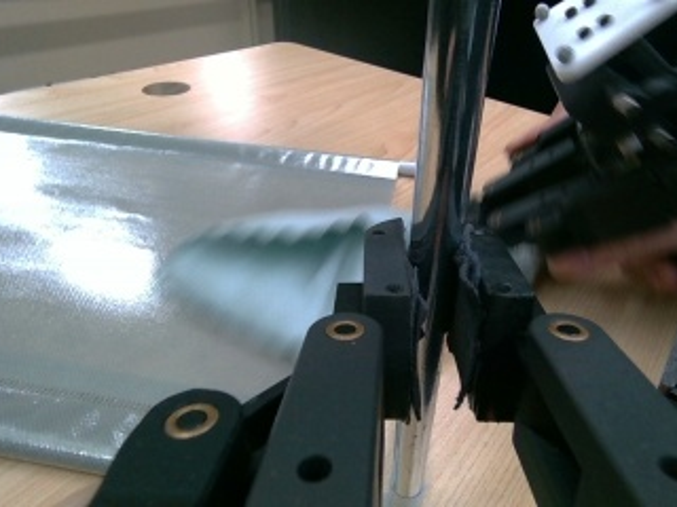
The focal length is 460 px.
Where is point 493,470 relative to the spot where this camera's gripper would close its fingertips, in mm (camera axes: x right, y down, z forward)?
(40, 76, 58)

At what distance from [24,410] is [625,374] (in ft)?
0.72

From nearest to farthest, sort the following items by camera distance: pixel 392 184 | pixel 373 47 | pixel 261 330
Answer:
pixel 261 330 < pixel 392 184 < pixel 373 47

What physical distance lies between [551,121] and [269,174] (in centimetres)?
21.0

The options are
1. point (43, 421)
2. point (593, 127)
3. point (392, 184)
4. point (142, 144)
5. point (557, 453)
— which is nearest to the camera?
point (557, 453)

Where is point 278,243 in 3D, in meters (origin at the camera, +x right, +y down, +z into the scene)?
(-0.036, -0.006, 0.288)

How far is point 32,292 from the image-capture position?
25.2 cm

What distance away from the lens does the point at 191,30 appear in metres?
1.76

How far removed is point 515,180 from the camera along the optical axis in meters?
0.22

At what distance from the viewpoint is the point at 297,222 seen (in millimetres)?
306

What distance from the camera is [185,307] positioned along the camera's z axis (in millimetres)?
243

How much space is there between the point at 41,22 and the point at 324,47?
82.9 cm

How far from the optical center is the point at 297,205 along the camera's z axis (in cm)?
32.3

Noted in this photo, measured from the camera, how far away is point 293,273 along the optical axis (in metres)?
0.27

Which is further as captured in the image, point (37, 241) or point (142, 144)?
point (142, 144)

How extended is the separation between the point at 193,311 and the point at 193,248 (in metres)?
0.06

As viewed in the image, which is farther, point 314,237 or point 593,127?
point 314,237

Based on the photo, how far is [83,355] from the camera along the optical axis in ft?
0.71

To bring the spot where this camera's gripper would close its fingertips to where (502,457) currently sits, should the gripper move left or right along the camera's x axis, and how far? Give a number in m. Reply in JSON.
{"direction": "right", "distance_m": 0.044}

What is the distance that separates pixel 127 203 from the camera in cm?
32.3

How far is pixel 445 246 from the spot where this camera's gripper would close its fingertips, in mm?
23

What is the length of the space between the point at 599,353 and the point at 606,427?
0.053 ft

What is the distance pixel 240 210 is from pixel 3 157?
204 mm

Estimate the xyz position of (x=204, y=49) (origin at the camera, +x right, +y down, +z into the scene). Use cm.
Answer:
(-51.5, -79.2, 182.6)

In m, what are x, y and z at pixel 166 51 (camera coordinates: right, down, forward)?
(-0.622, -0.735, 1.724)

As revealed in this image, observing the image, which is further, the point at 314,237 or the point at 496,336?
the point at 314,237

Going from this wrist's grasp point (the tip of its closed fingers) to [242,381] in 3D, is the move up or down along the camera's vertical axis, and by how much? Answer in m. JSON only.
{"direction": "down", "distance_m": 0.049}
